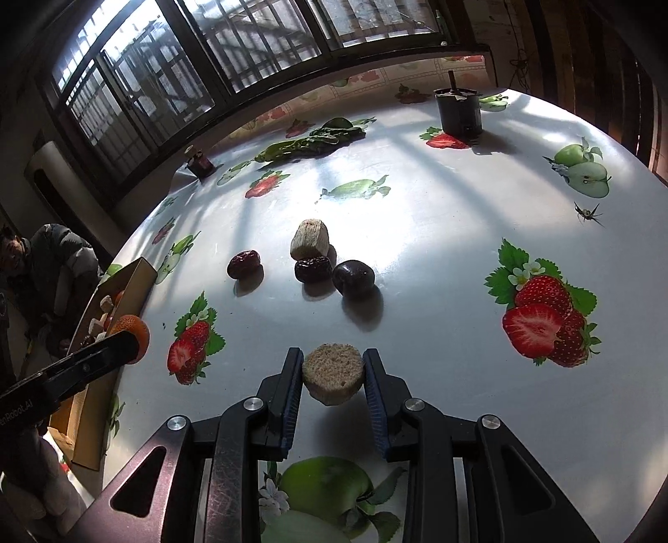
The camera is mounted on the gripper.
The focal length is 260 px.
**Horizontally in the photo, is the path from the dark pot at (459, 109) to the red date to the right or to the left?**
left

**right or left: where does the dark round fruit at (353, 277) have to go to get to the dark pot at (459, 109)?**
right

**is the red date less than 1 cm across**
no

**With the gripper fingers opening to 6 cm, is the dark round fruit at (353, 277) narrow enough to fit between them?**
yes

